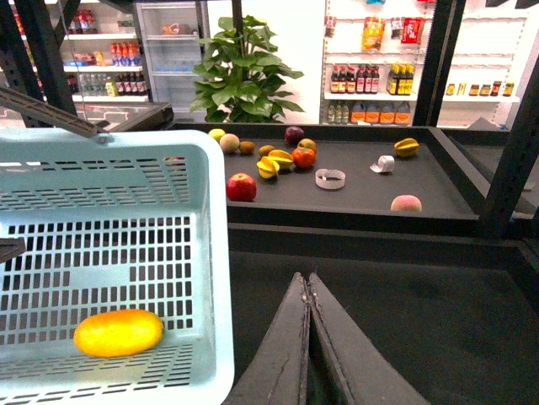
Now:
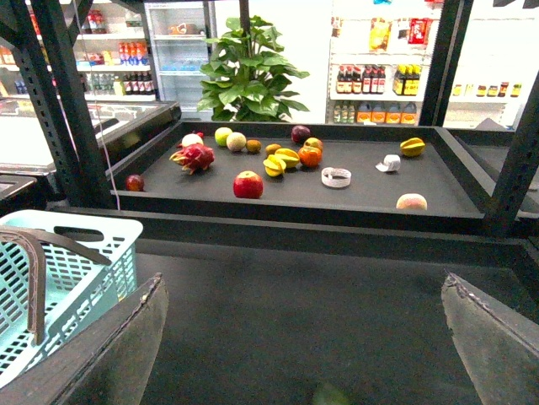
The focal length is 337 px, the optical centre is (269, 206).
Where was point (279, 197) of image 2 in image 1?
[273, 199]
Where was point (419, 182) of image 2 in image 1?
[413, 183]
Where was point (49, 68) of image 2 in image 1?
[34, 69]
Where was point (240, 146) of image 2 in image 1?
[233, 147]
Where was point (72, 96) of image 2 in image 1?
[59, 97]
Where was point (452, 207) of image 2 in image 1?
[447, 208]
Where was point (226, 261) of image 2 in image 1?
hidden
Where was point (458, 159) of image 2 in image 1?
[452, 159]
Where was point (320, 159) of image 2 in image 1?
[314, 161]
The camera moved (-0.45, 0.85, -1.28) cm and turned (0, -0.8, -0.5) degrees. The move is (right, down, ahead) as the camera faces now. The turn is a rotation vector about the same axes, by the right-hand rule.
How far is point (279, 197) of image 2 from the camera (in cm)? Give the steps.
Same point in image 1: (273, 199)
Lens distortion: small
With the camera's turn undone = (273, 199) rotated by (0, 0.8, 0.5) degrees = (278, 199)
Disparity in y = 199 - 197 = 2 px, too small to triangulate
Estimated depth ≈ 104.4 cm
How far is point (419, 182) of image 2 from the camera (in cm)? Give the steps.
Same point in image 1: (413, 183)
Lens distortion: small
With the camera's turn undone = (413, 183) rotated by (0, 0.8, 0.5) degrees = (419, 184)
Disparity in y = 184 - 182 = 2 px, too small to triangulate
Estimated depth ≈ 111.7 cm
